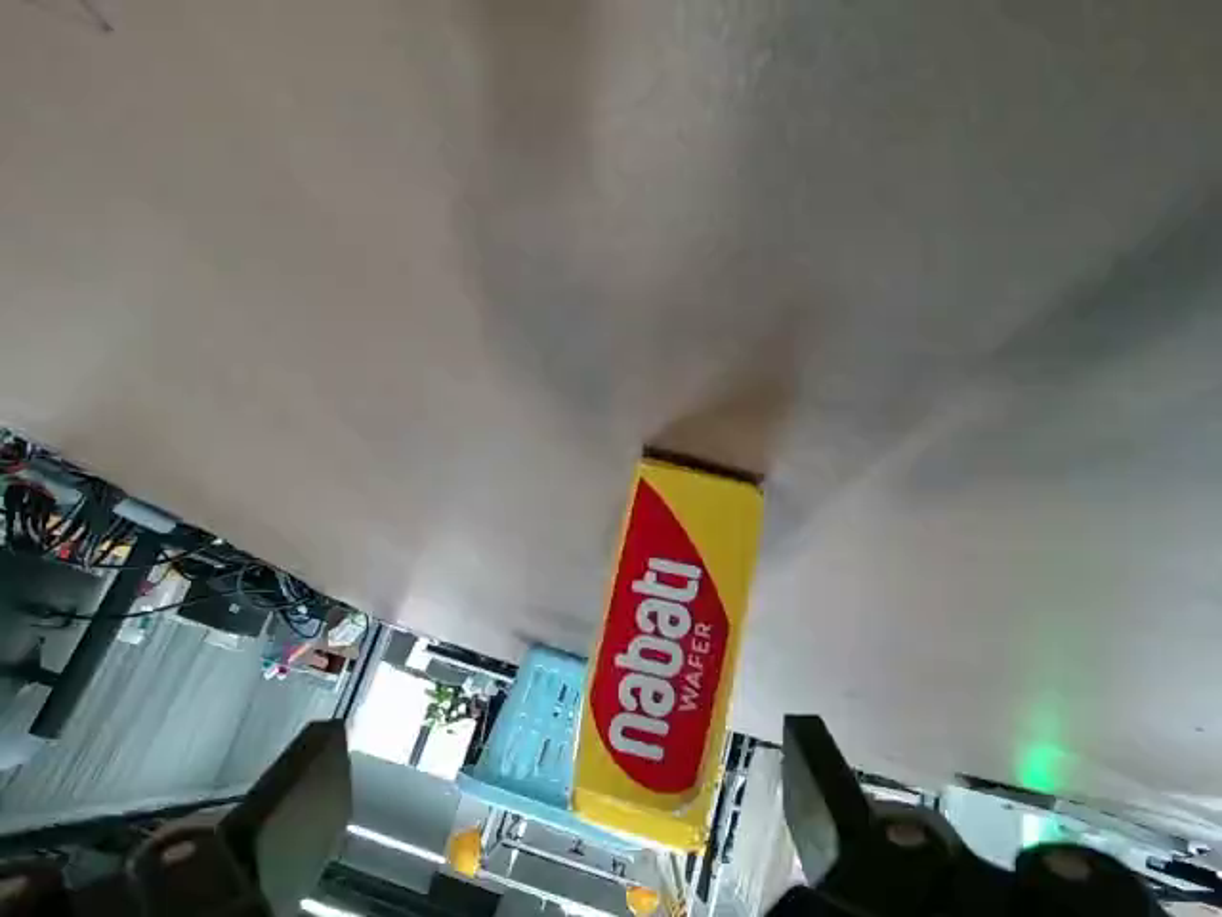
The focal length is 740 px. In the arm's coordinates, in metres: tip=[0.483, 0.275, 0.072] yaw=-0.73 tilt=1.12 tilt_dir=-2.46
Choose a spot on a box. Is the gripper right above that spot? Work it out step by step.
Box: pixel (669, 650)
Where the gripper would land: (669, 417)
Error right in the image ≈ 0.016 m
Error up in the image ≈ -0.021 m
Image right, in the arm's axes = (cos(yaw), sin(yaw)) = (cos(-0.73), sin(-0.73)) = (0.745, -0.667)
Image up, in the arm's axes = (-sin(yaw), cos(yaw)) = (0.667, 0.745)
Move = error right × image right + error up × image up = 0.016 × (0.745, -0.667) + (-0.021) × (0.667, 0.745) = (-0.002, -0.026) m
Goal = tip + move = (0.483, 0.275) + (-0.002, -0.026) = (0.481, 0.249) m
Distance to move = √((-0.002)² + (-0.026)²) = 0.026 m
Lined up (within 0.02 m)? 0.026 ≥ 0.02, so no
